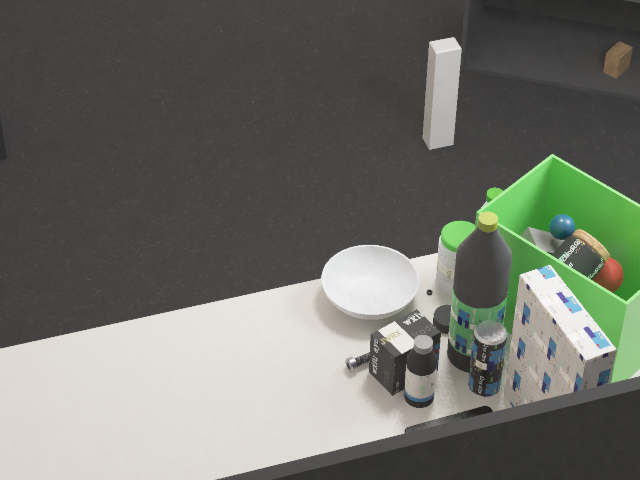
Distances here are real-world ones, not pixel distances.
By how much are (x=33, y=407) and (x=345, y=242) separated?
142.3cm

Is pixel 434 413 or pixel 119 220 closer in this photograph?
pixel 434 413

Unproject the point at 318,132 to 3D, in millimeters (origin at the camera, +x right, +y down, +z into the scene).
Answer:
(-4, -278, 4239)

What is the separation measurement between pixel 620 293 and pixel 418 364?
446 mm

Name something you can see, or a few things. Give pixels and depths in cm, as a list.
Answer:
- bolt (356, 362): 270.2 cm
- can (487, 358): 260.4 cm

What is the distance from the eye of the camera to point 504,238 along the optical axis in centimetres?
265.4

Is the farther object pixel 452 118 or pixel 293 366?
pixel 452 118

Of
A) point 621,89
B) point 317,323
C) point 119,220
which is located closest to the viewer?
point 317,323

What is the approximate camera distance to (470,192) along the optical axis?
407.9cm

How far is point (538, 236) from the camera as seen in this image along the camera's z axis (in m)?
2.724

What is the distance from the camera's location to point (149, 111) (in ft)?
14.086

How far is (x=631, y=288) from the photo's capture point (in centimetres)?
280.0

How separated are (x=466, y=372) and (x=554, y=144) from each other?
161.2 cm

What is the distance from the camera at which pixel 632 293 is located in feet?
9.203

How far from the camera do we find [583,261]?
265.8 cm

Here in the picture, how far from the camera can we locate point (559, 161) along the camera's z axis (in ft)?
9.069

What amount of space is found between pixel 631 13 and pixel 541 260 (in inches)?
81.46

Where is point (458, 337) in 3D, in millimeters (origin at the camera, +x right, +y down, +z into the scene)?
(226, 159, 2670)
